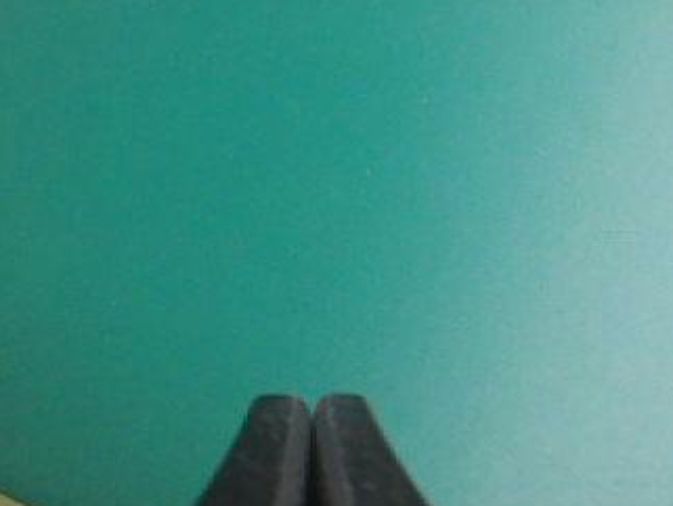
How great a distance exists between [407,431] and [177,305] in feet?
0.32

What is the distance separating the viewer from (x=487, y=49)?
0.38 meters

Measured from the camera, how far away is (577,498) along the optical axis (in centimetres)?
32.2

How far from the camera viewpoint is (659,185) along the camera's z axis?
348mm

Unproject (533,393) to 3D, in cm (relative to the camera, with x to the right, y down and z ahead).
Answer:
(6.3, 4.5, 33.6)

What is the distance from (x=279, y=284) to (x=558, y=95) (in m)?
0.12

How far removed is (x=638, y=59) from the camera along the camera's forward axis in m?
0.36

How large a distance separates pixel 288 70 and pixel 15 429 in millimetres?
169

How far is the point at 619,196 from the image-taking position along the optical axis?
350 mm

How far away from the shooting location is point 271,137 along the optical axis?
0.39 metres

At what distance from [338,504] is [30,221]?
34.2cm

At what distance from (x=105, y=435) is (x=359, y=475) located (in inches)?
11.37

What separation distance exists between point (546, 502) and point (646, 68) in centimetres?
15.2

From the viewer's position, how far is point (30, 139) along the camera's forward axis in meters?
0.42

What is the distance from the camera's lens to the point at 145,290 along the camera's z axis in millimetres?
387

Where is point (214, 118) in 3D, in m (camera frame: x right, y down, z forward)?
(-0.048, -0.053, 0.402)

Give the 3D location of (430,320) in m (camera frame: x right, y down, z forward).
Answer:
(0.032, 0.023, 0.353)

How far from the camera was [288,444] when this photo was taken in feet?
0.34
